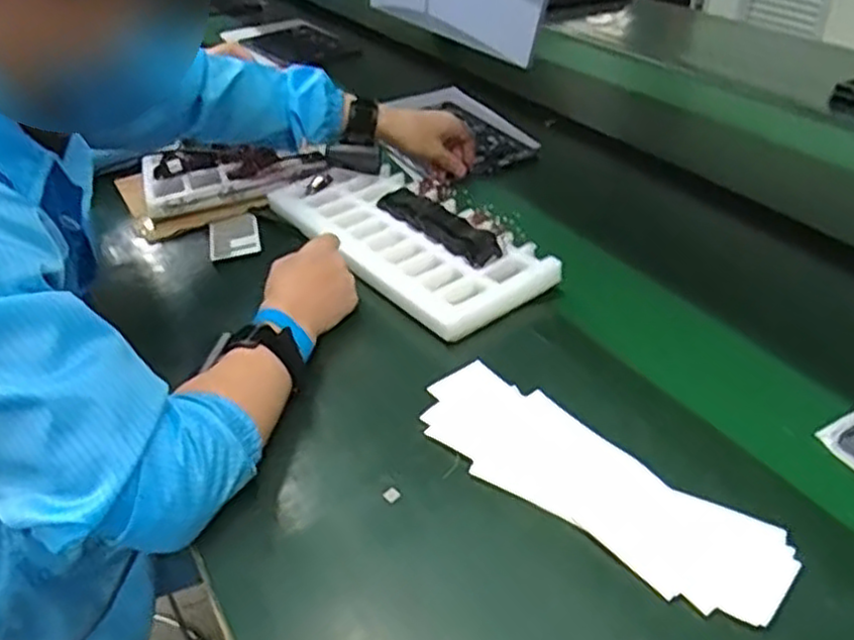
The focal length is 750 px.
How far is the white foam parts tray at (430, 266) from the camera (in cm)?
85.7
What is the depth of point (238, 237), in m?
0.910
